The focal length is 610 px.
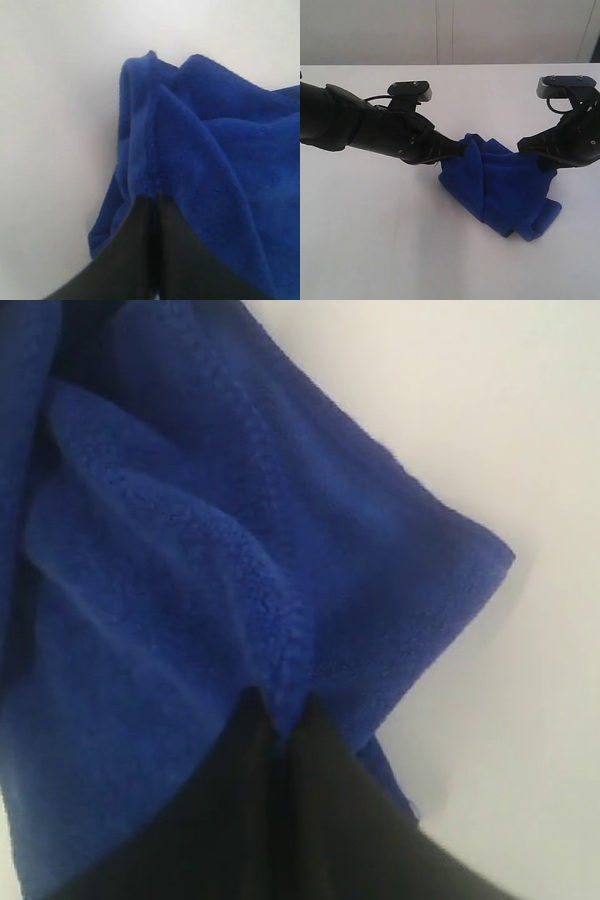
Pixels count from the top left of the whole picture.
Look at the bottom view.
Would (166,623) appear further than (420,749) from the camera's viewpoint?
No

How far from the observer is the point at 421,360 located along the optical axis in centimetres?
20.1

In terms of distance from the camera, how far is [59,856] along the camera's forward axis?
17.5 centimetres

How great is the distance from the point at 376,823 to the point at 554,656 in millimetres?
138

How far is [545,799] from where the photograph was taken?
0.195 m

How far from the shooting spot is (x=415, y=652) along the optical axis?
0.607 feet

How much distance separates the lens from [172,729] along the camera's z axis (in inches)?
6.61

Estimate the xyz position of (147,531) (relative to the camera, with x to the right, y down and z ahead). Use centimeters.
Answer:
(-4.2, -1.9, 16.8)

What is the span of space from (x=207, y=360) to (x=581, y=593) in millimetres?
133

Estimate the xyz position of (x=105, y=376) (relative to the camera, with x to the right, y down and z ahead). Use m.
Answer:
(-0.062, -0.071, 0.192)

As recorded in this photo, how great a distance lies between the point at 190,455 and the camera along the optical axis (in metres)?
0.185

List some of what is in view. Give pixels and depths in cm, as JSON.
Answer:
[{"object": "towel", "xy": [152, 550], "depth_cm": 16.9}]

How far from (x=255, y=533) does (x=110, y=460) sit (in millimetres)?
47

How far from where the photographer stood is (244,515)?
0.593ft

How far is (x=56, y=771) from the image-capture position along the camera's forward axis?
18.0 cm
